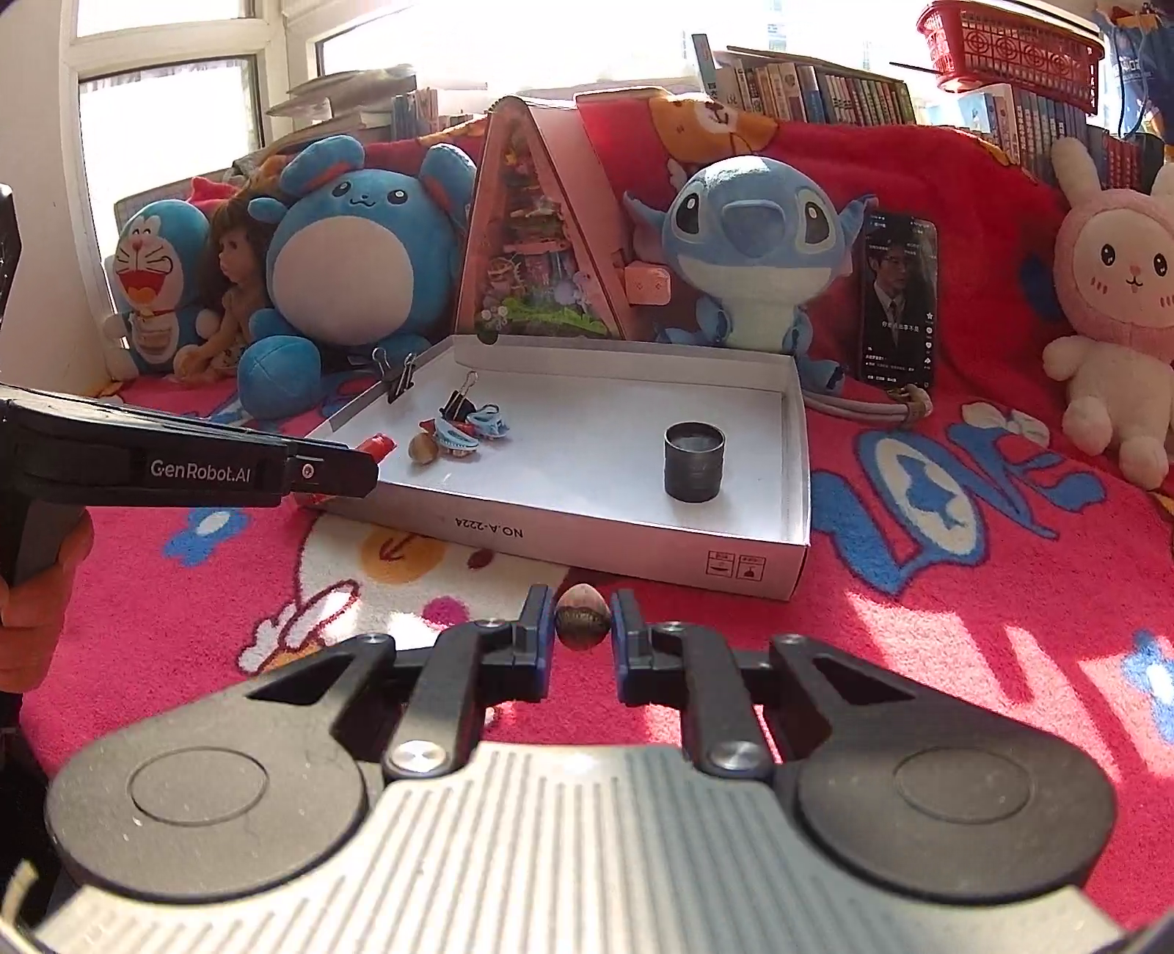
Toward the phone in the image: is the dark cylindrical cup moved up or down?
up
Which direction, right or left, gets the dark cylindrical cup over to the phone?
right
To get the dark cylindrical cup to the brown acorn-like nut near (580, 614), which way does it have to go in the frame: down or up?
down
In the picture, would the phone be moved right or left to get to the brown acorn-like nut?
left
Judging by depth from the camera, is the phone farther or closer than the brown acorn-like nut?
farther
